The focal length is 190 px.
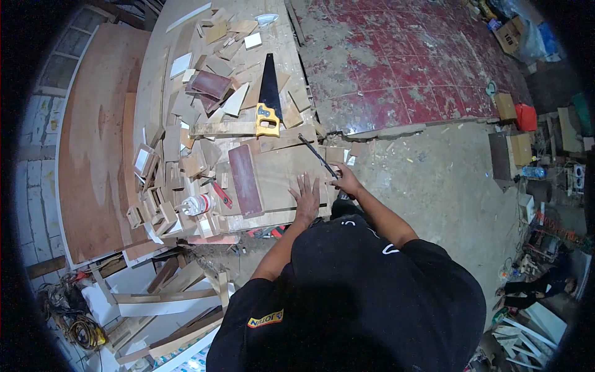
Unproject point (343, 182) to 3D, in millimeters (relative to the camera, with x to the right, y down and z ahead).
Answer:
(124, -33, 654)

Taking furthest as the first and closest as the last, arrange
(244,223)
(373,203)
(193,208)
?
1. (244,223)
2. (193,208)
3. (373,203)

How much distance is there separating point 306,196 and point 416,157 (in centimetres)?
112.7

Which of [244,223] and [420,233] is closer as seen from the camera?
[244,223]

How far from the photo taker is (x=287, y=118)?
2.289ft

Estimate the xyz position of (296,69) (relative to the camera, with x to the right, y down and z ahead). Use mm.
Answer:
(-51, -522, 692)

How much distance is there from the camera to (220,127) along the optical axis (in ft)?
2.340

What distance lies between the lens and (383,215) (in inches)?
19.92

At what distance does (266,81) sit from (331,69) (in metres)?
0.778

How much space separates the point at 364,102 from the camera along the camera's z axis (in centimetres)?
121.7

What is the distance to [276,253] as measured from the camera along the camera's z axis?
474 millimetres

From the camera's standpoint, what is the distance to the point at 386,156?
1.358 m

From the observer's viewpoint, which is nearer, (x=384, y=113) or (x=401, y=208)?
(x=384, y=113)

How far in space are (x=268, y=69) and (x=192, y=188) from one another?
0.640 metres

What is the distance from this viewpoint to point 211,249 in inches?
65.02

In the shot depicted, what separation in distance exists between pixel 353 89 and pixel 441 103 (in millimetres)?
746

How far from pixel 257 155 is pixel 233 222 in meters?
0.316

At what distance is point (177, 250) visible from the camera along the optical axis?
1.589 m

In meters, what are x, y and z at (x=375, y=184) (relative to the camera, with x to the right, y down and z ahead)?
(0.513, -0.060, 1.391)

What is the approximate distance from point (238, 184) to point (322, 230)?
1.432 feet

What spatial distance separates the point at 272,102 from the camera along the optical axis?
2.290ft

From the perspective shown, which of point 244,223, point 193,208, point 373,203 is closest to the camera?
point 373,203
